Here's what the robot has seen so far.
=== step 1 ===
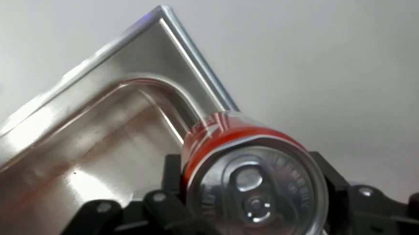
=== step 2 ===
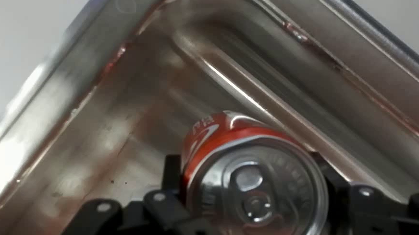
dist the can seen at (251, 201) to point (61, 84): 5.0 inches
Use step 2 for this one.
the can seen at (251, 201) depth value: 5.7 inches
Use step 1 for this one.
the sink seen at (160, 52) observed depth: 11.9 inches
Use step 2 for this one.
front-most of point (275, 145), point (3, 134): Point (275, 145)
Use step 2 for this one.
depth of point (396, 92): 8.9 inches
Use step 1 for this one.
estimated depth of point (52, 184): 13.0 inches
